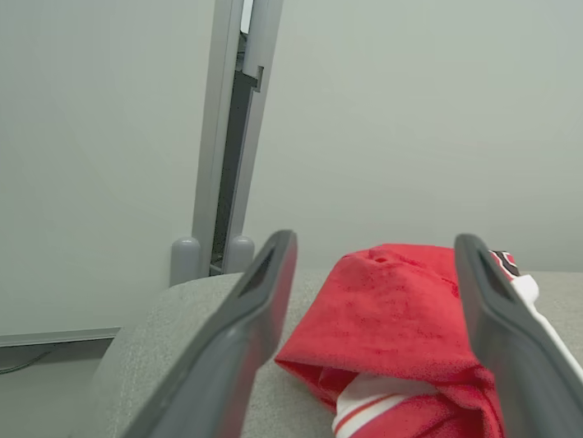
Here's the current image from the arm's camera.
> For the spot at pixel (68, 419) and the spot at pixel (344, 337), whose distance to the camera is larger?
The spot at pixel (68, 419)
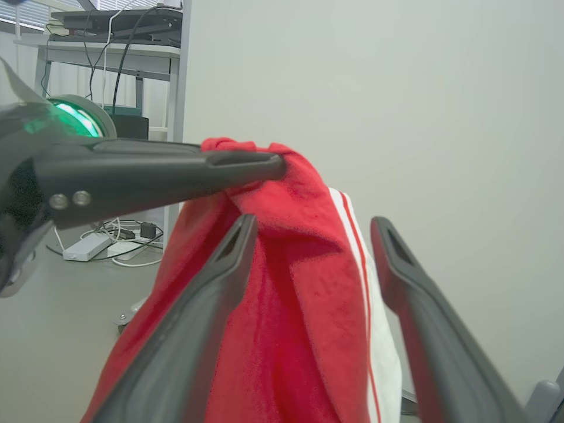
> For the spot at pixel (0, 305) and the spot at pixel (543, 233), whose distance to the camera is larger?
The spot at pixel (0, 305)
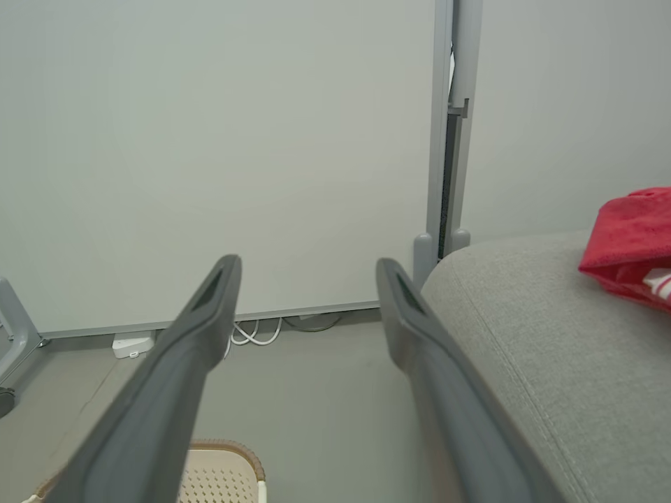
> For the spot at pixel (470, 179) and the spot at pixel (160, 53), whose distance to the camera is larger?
The spot at pixel (470, 179)
